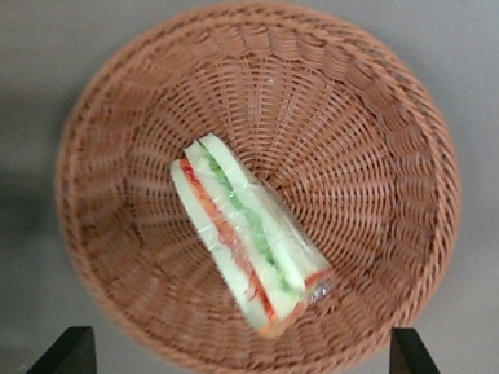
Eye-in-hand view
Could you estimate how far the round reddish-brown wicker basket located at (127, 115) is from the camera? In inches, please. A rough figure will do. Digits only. 15
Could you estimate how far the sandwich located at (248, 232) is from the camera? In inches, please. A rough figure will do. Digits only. 13
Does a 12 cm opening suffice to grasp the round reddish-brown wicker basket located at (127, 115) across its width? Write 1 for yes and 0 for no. 0
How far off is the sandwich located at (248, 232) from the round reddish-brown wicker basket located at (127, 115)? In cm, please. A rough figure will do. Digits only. 13
